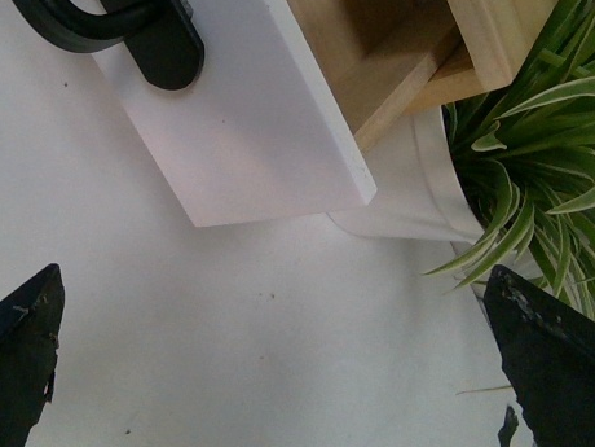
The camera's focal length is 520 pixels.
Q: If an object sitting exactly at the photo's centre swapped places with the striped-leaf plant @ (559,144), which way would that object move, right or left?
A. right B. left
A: A. right
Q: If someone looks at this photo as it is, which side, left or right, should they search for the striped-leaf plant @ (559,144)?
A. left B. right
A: B. right
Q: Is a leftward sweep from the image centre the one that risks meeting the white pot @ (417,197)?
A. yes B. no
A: B. no
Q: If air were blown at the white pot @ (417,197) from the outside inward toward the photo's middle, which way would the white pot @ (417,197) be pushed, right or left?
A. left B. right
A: A. left
